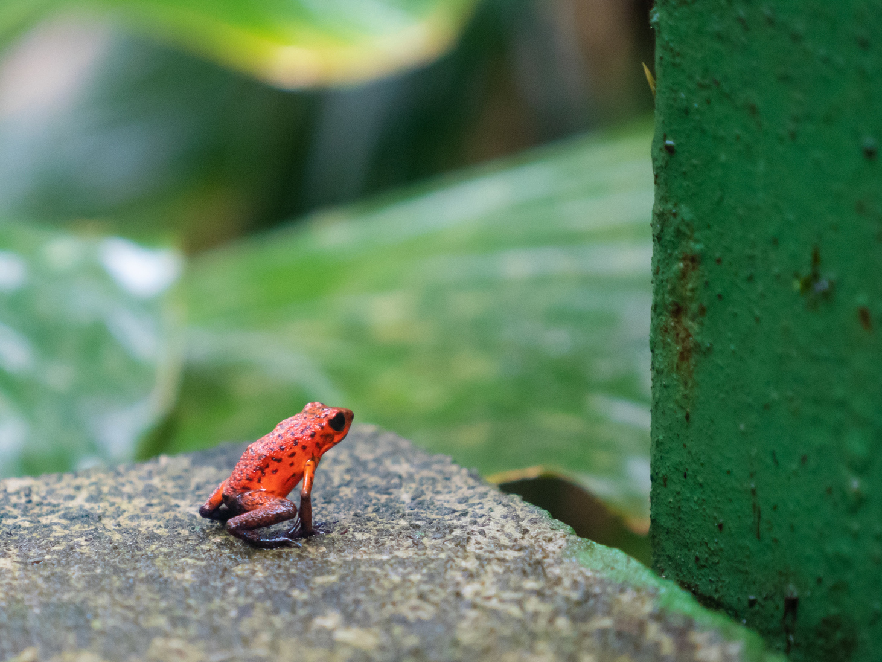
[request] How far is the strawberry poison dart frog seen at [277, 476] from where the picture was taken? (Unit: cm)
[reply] 14.7 centimetres
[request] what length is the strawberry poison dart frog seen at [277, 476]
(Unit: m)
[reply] 0.019 metres
